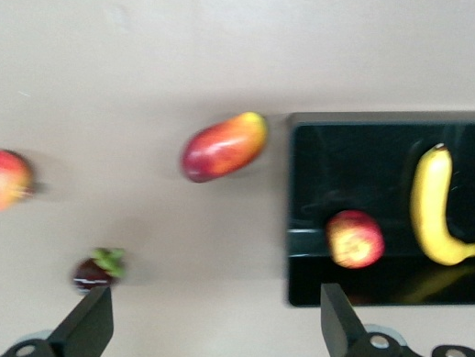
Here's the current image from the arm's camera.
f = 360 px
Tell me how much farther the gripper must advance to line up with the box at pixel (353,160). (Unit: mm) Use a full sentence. The remaining forward travel before the fingers are even with the box at pixel (353,160) is 330 mm.
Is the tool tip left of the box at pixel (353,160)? Yes
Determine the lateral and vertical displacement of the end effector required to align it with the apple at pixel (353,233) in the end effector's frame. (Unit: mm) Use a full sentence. The alignment correction needed for the apple at pixel (353,233) in the gripper's frame is 155 mm to the right and 60 mm down.
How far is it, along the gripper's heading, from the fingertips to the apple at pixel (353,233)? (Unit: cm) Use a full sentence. Along the tool axis, the apple at pixel (353,233) sits beyond the tool tip by 29.1 cm.
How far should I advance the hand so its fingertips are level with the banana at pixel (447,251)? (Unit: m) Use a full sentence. To be level with the banana at pixel (447,251), the gripper must still advance 0.322 m.
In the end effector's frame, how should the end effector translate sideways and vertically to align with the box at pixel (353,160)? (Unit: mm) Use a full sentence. The in-plane displacement from the gripper axis to the box at pixel (353,160) amounts to 164 mm to the right and 32 mm up.
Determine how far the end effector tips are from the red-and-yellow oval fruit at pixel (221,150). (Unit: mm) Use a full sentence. Distance from the claw tips to the red-and-yellow oval fruit at pixel (221,150) is estimated at 272 mm.
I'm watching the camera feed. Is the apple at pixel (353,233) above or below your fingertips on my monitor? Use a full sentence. In the 2D image, the apple at pixel (353,233) is above the fingertips.
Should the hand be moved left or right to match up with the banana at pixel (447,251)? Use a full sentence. The lateral correction needed for the banana at pixel (447,251) is to the right.
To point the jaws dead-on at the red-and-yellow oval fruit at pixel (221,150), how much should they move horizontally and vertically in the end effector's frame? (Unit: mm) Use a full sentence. In the gripper frame, pointing the fingers straight at the red-and-yellow oval fruit at pixel (221,150) calls for a shift of 14 mm to the left and 50 mm up.
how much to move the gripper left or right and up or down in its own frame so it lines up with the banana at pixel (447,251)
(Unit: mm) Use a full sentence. Aligning the claw with the banana at pixel (447,251) in gripper coordinates takes 298 mm to the right and 95 mm down.
